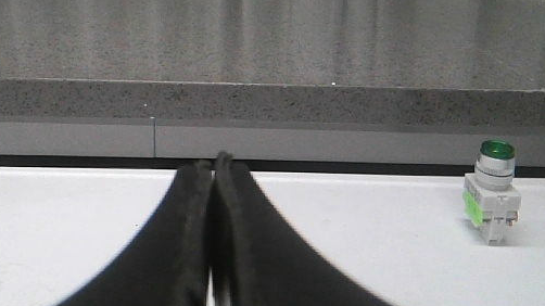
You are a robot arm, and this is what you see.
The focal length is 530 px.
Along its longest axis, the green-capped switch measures 8.5 centimeters.
